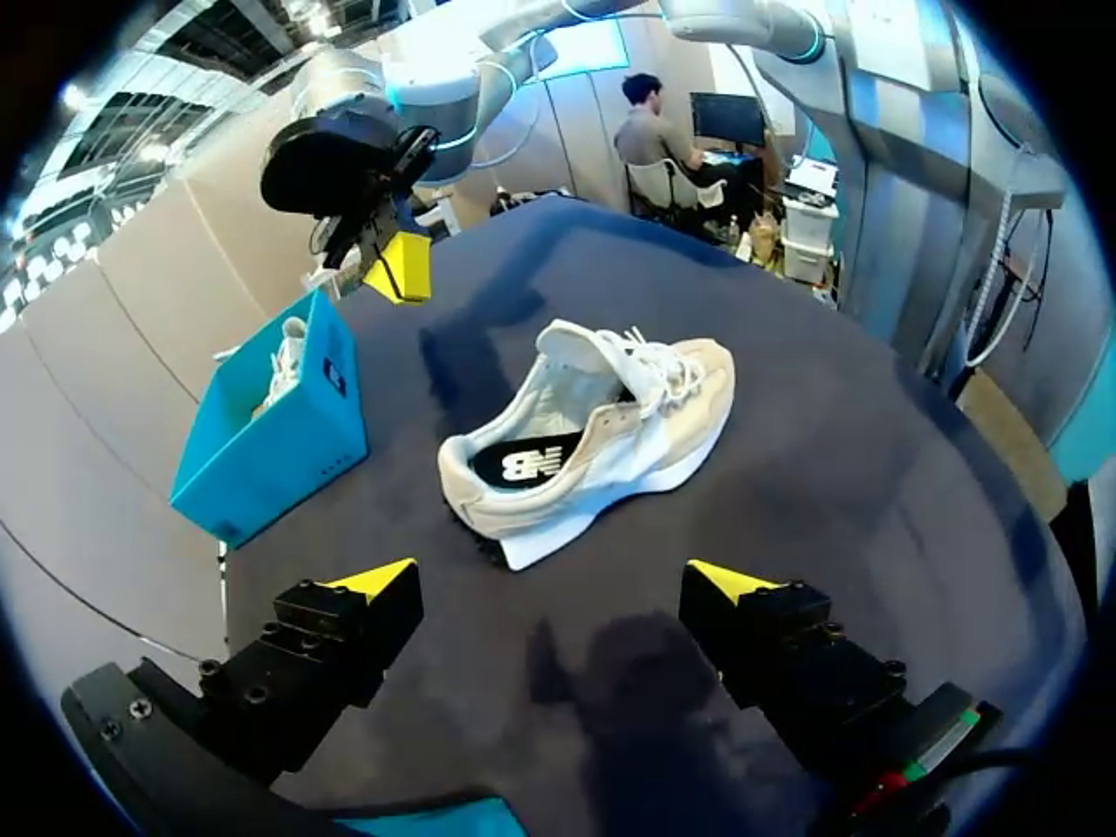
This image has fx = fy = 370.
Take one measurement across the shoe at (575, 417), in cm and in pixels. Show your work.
Real size ≈ 14.4 cm
Endpoints: (528, 372), (653, 492)
Apparent size = √((653 - 528)² + (492 - 372)²) = 173 px
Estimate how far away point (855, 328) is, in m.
0.37
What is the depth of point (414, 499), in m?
0.37
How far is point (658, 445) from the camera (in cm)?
28.1
